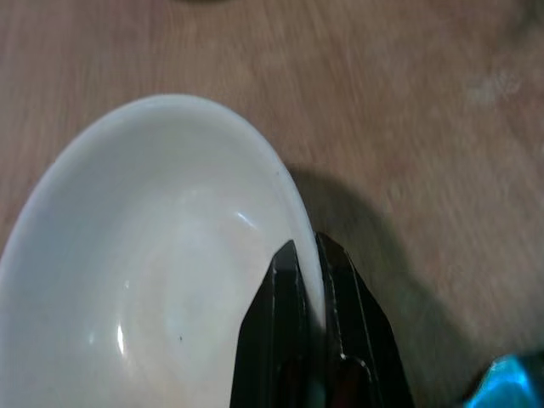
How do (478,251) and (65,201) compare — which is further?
(65,201)

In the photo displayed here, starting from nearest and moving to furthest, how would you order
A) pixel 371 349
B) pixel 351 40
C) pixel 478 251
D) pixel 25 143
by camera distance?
pixel 371 349 < pixel 478 251 < pixel 351 40 < pixel 25 143

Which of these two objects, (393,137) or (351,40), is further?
(351,40)

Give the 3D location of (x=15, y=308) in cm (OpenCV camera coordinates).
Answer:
(-10.2, 4.3, 13.6)

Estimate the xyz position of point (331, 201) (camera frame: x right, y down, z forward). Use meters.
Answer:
(0.024, 0.000, 0.144)

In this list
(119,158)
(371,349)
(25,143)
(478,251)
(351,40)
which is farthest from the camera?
(25,143)

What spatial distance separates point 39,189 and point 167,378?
9.2 centimetres

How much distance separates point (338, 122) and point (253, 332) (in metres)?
0.11

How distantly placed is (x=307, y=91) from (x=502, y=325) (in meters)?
0.12

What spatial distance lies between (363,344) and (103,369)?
0.402 ft

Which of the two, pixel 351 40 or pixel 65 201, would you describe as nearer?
pixel 65 201

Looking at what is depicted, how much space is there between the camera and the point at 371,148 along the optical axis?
14.6cm

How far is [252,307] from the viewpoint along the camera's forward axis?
75 millimetres

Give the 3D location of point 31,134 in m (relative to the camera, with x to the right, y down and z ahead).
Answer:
(-0.172, -0.048, 0.244)

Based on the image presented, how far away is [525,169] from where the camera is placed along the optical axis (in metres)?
0.12

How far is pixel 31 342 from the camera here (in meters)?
0.14

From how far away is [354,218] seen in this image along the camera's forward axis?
138mm

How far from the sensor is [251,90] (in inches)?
7.17

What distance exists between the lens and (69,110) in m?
0.24

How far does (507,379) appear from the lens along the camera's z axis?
0.10 metres

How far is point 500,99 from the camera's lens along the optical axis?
133 millimetres

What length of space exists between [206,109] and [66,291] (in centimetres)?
10.4

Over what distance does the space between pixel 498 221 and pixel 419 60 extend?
7.8 centimetres
